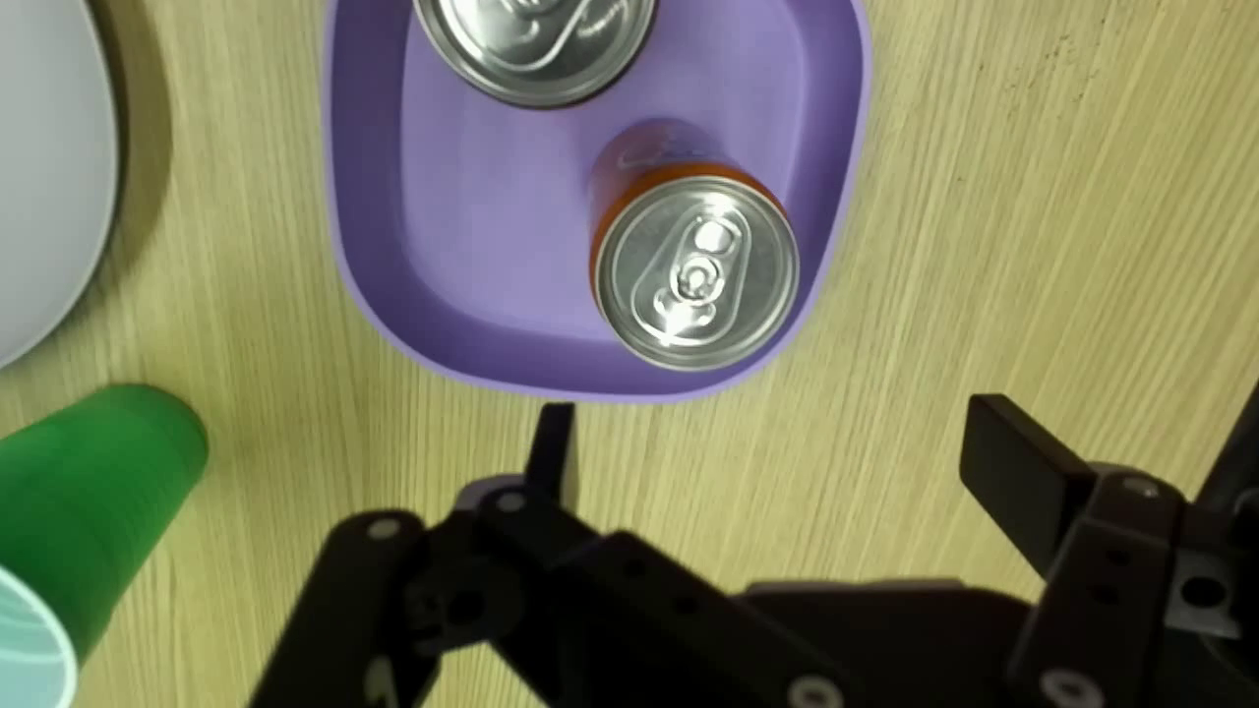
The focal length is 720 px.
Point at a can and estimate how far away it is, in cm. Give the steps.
Location: (692, 254)
Edge pixels: (593, 245), (796, 245)
Size in pixels = 796 - 593 = 203 px
Actual size ~ 5.2 cm
Distance from the camera = focal length * actual size / size in pixels = 720 * 5.2 / 203 = 18.4 cm
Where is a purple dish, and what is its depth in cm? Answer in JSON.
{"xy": [460, 237], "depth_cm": 28.9}
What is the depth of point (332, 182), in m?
0.249
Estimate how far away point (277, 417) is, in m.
0.324
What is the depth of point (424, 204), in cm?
28.3
